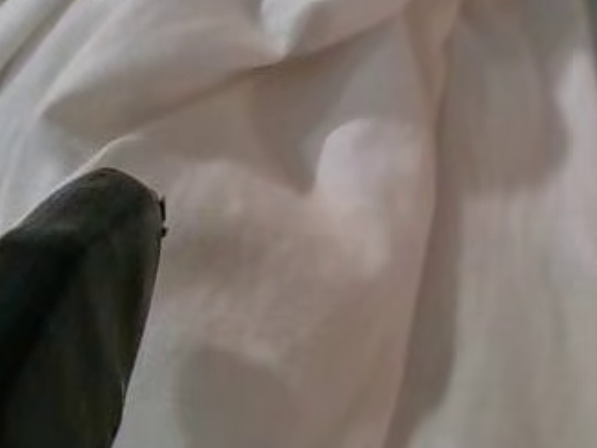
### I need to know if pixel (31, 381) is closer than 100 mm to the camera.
Yes.

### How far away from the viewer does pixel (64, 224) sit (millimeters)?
80 mm.

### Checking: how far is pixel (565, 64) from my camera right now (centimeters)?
18.8 cm.

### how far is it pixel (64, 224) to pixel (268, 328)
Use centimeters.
5.7 cm.

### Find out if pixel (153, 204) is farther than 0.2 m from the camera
No.

